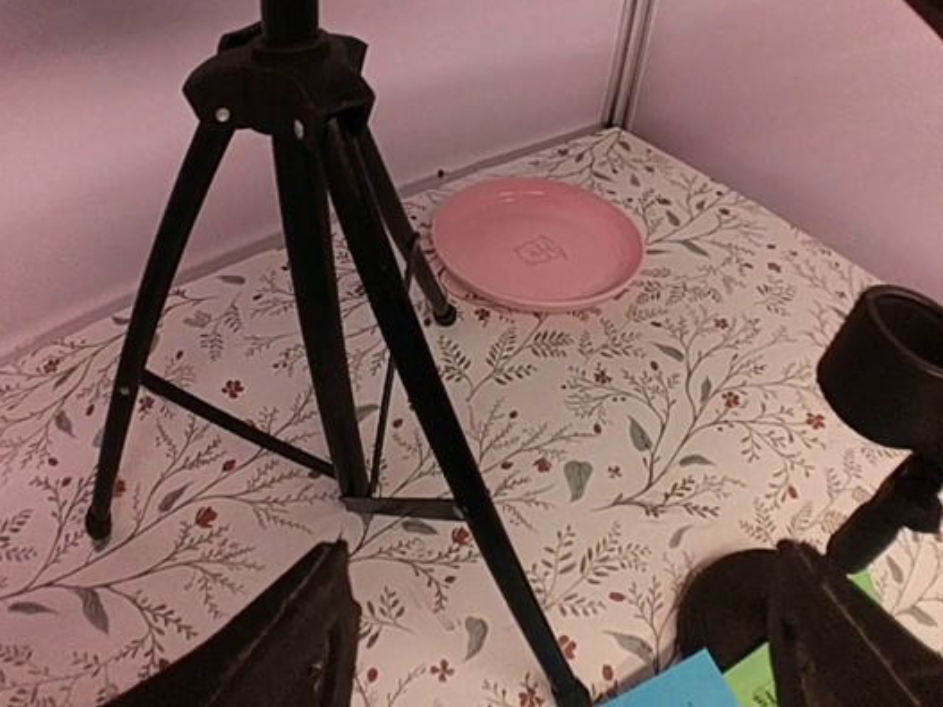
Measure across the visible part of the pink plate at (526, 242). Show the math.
True size ≈ 19.5 cm
Opposite edges: (435, 245), (643, 245)
Size in the image = 643 - 435 = 208 px
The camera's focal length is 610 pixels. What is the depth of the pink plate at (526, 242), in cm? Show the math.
Distance = focal length * true size / size in the image = 610 * 19.5 / 208 = 57.2 cm
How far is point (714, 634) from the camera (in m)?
0.30
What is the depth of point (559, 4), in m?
0.68
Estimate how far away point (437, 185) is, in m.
0.68
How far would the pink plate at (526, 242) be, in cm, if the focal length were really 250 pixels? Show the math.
Distance = focal length * true size / size in the image = 250 * 19.5 / 208 = 23.4 cm
